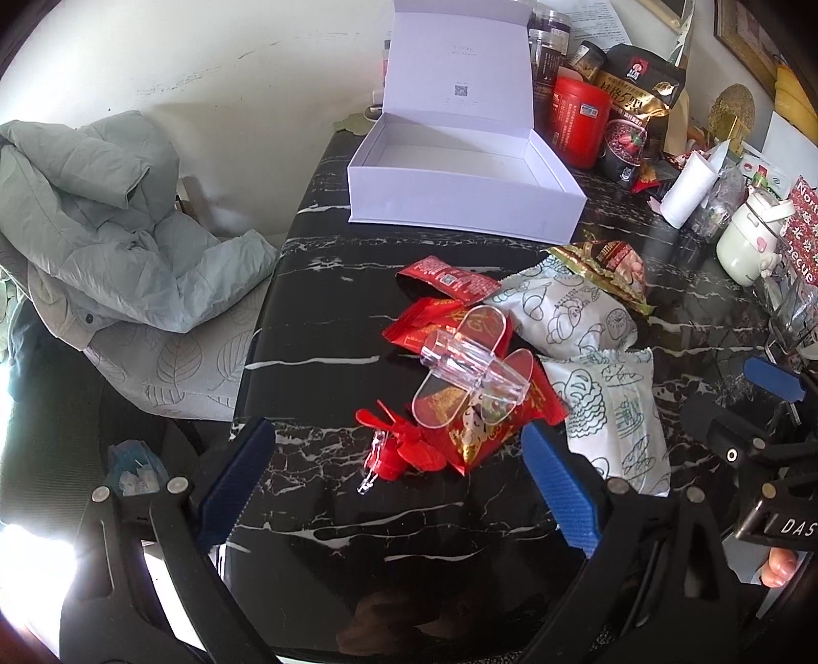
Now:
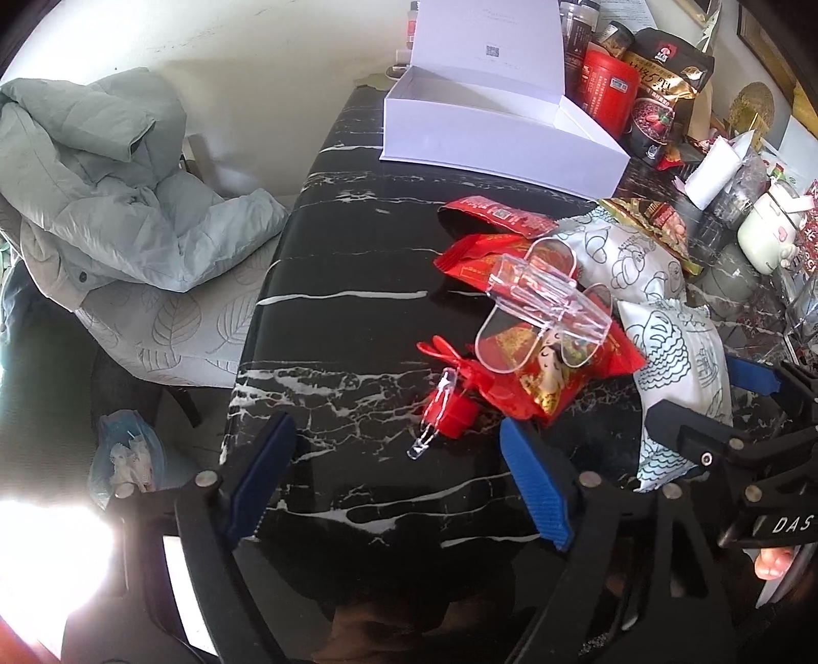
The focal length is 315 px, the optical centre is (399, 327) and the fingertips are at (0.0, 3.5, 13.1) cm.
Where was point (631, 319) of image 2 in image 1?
[555, 377]
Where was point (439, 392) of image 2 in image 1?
[373, 447]
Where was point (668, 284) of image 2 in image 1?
[606, 334]
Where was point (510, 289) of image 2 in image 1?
[438, 360]
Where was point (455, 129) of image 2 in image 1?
[413, 192]
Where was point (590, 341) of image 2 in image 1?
[509, 402]
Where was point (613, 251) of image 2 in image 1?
[549, 309]
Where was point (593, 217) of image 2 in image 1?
[543, 268]
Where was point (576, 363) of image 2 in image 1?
[495, 421]
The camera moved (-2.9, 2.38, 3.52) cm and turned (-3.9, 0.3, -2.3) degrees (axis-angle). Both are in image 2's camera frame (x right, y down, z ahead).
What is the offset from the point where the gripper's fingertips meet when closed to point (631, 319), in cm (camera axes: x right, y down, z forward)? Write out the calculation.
Same point in image 1: (555, 377)
Lens distortion: too large to triangulate
Depth ≈ 12.1 cm
Right of the camera ≈ 11.1 cm
Down from the camera ≈ -0.4 cm
Offset = (right, down, depth) - fingertips = (11.1, -0.4, 12.1) - (0.0, 3.5, 13.1) = (11.1, -3.9, -1.0) cm
Between the fingers? no
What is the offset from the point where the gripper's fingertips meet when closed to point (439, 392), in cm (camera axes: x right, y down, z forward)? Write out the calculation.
Same point in image 1: (373, 447)
Lens distortion: small
Corrected for the turn = (373, 447) rotated by (3.9, -0.3, 2.3) degrees = (368, 422)
Disparity in x = 368 - 439 = -71 px
Pixels from centre = 368 - 399 = -31 px
Depth = (focal length * move right - pixels from centre * move ahead) / disparity = (315 * (-2.9) - (-31) * 3.52) / (-71) = (-913.5 - (-109.12)) / (-71) = -804.38 / (-71) = 11.3 cm
Right of the camera = (x - centre x) * depth / focal length = (439 - 399) * 11.3 / 315 = 1.4 cm
Down from the camera = (y - centre y) * depth / focal length = (392 - 327) * 11.3 / 315 = 2.3 cm
Offset = (right, down, depth) - fingertips = (1.4, 2.3, 11.3) - (0.0, 3.5, 13.1) = (1.4, -1.2, -1.8) cm
Between the fingers? maybe
